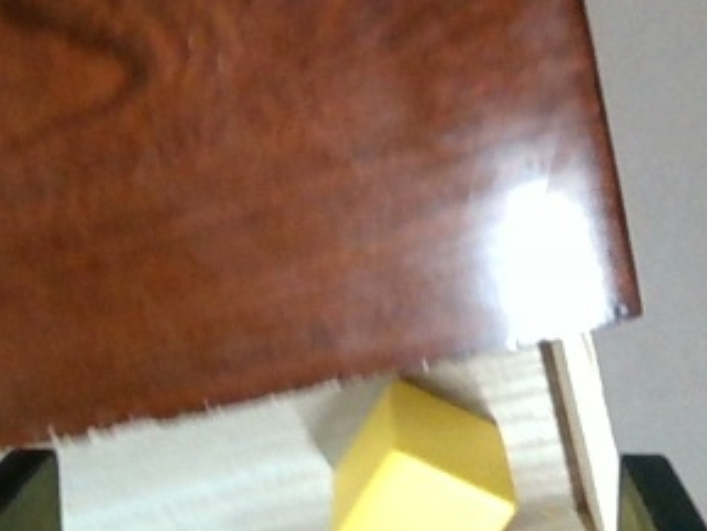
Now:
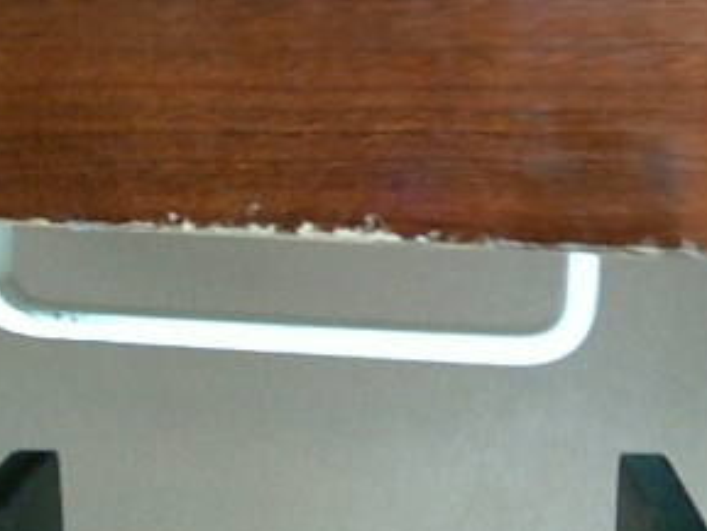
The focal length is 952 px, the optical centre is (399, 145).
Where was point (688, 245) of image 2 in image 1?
[356, 376]
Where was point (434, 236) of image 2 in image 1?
[180, 414]
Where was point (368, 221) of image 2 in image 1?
[131, 417]
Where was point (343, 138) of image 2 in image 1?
[96, 371]
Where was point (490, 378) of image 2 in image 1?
hidden
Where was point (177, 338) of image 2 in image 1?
hidden
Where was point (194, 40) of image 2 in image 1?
out of view
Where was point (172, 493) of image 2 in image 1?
hidden
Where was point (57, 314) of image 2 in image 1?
out of view
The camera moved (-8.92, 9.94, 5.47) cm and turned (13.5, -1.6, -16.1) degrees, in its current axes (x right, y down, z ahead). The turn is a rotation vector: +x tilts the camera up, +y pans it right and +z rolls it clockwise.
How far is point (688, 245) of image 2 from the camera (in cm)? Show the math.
Match in image 1: (356, 376)
Lens distortion: small
Without the rotation = (356, 376) rotated by (-13.5, 1.6, 16.1) degrees = (279, 609)
Shift in x = 279 - 688 = -409 px
Pixels from centre = 279 - 399 = -120 px
Depth = (focal length * move right - pixels from centre * move ahead) / shift = (952 * (-8.92) - (-120) * 5.47) / (-409) = (-8491.84 - (-656.4)) / (-409) = -7835.44 / (-409) = 19.2 cm
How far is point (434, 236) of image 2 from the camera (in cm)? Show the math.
Match in image 1: (180, 414)
Lens distortion: small
Without the rotation = (180, 414) rotated by (-13.5, 1.6, 16.1) degrees = (84, 595)
Shift in y = 595 - 236 = 359 px
Pixels from centre = 595 - 145 = 450 px
Depth = (focal length * move down - pixels from centre * move ahead) / shift = (952 * 9.94 - 450 * 5.47) / 359 = (9462.88 - 2461.5) / 359 = 7001.38 / 359 = 19.5 cm
